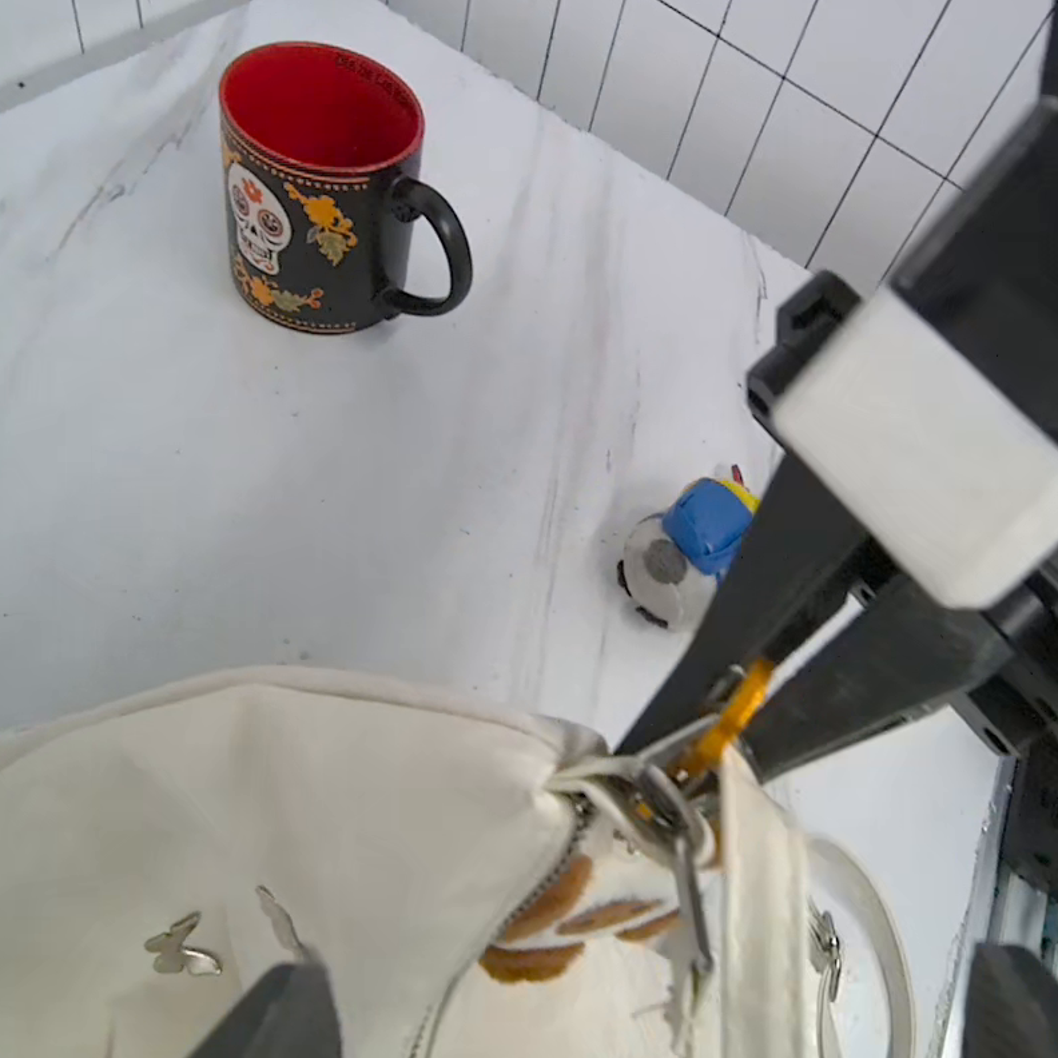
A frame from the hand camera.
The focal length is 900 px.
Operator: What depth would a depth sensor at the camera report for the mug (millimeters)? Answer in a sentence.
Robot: It's 505 millimeters away.
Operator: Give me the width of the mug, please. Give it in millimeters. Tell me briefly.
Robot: Just about 100 millimeters.
